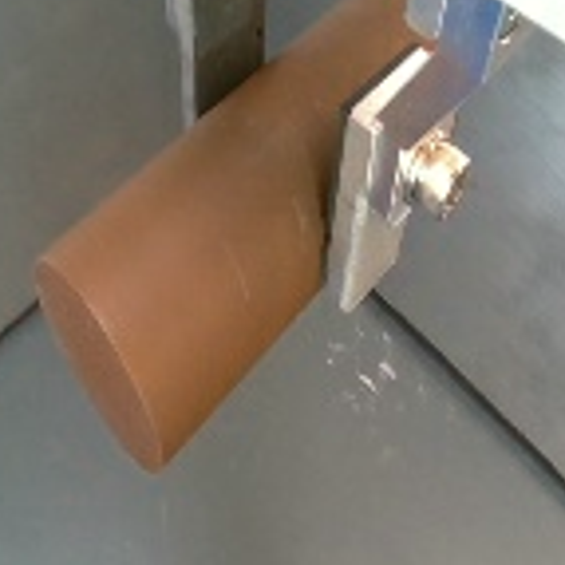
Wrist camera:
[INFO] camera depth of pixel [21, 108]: 37 centimetres
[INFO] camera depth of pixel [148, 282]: 12 centimetres
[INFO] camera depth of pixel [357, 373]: 40 centimetres
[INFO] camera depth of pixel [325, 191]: 14 centimetres
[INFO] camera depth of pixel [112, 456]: 36 centimetres
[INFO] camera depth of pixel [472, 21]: 11 centimetres
